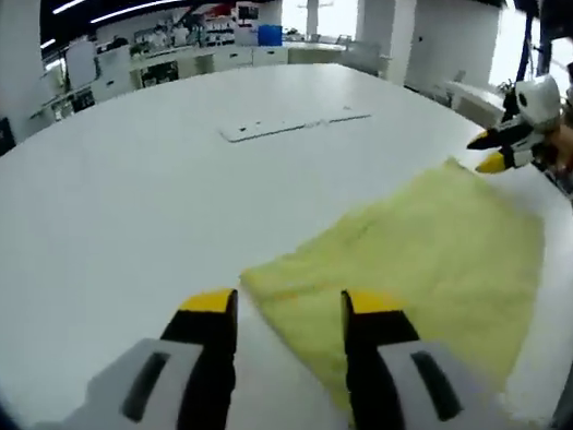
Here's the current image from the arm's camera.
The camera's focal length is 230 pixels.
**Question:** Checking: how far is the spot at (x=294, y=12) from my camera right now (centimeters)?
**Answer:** 408.2

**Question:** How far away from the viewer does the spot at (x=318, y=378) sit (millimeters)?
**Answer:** 116

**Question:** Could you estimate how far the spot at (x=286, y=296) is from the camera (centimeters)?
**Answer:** 15.7

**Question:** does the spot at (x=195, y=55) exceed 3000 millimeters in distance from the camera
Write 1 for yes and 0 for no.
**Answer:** 0

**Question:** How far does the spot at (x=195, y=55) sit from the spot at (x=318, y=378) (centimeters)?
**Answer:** 239.0

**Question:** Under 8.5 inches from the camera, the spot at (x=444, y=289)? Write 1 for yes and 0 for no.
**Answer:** 1

